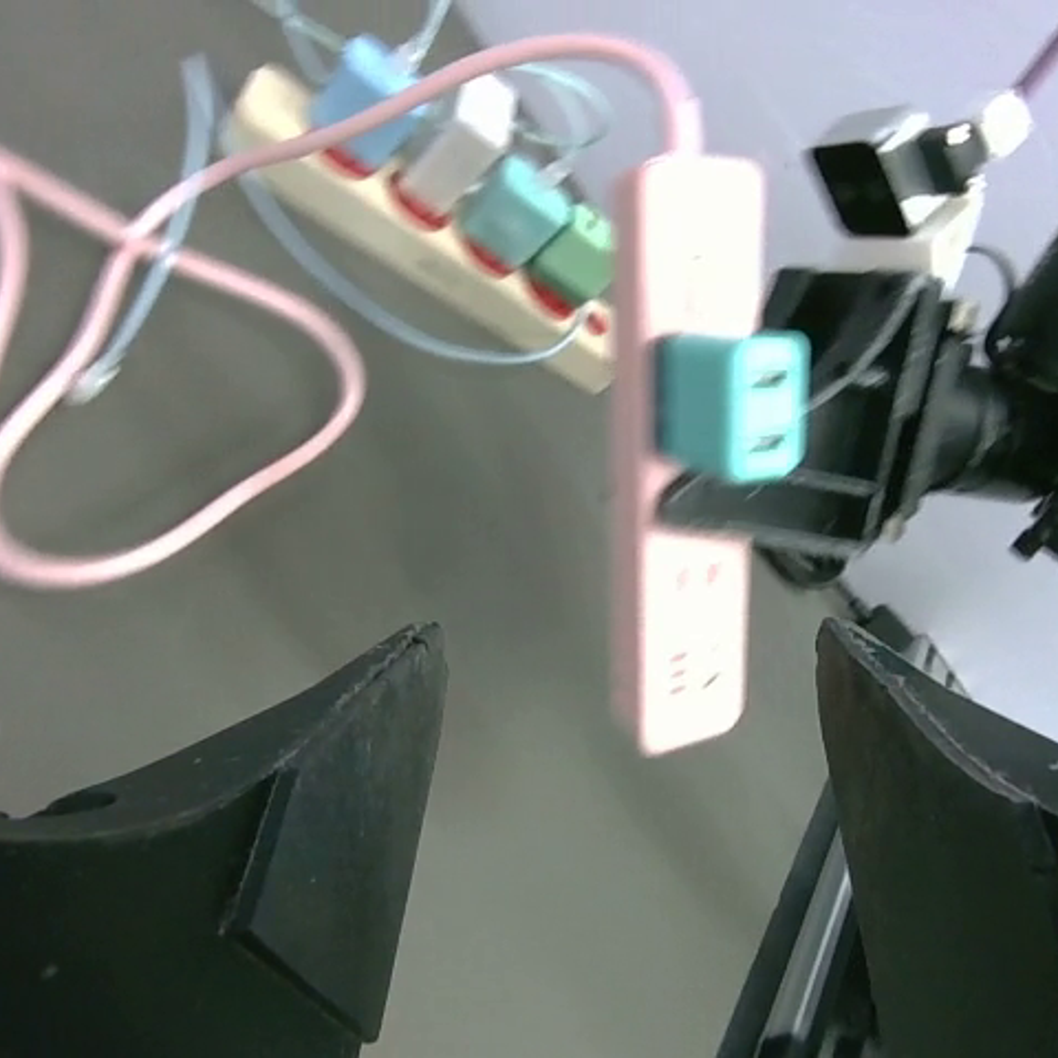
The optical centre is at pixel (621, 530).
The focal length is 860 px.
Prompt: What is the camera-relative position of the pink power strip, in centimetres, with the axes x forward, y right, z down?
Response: 26.8, 2.2, -10.0

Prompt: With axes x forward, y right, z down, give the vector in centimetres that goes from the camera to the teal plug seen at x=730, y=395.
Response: 24.3, 3.1, -3.8

